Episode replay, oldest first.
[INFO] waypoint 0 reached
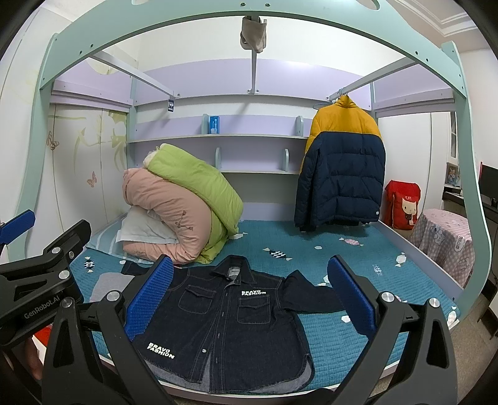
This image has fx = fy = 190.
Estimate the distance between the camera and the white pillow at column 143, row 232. The distance from the camera to the white pillow at column 143, row 232 is 86.3 cm.
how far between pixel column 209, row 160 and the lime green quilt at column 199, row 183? Pixel column 209, row 160 and the lime green quilt at column 199, row 183 sit about 40.4 cm from each other.
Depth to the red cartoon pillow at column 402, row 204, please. Looking through the camera, the red cartoon pillow at column 402, row 204 is about 120.3 cm away.
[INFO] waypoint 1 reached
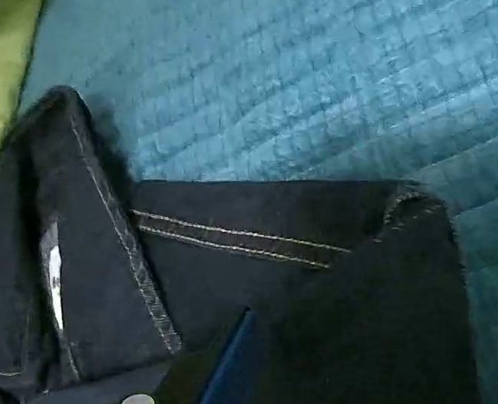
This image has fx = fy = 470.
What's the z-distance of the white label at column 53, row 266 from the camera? From the lens, the white label at column 53, row 266 is about 26.8 cm away.
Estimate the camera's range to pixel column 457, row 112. Pixel column 457, row 112 has a depth from the camera of 14.7 cm.
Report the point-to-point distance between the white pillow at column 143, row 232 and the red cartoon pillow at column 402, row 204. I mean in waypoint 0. The segment joining the white pillow at column 143, row 232 and the red cartoon pillow at column 402, row 204 has a length of 183.3 cm.
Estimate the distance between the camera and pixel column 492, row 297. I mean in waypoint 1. The estimated depth of pixel column 492, row 297 from the camera is 12.8 cm.
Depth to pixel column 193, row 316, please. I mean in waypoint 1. Pixel column 193, row 316 has a depth from the camera of 19.9 cm.
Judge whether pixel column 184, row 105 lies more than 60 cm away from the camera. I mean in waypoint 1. No
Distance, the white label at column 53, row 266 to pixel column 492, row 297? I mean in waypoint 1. The white label at column 53, row 266 and pixel column 492, row 297 sit about 24.0 cm from each other.
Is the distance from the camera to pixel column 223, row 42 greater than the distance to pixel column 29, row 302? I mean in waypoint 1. No
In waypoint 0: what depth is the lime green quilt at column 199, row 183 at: Relative to the camera, the lime green quilt at column 199, row 183 sits at a depth of 95.9 cm.
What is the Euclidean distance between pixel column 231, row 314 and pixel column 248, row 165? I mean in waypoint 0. Pixel column 231, row 314 and pixel column 248, row 165 are 97.4 cm apart.
